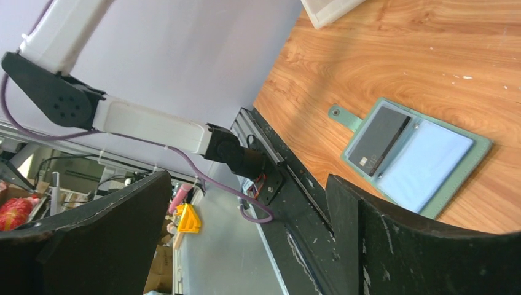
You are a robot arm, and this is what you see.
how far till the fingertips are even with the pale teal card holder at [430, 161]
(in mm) Roughly 83 mm ahead of the tips.
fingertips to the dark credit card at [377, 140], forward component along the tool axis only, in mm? 142 mm in the pointing direction.
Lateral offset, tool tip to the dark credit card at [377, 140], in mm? For the dark credit card at [377, 140]: 160 mm to the right.
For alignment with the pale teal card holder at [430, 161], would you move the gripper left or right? Looks like right.
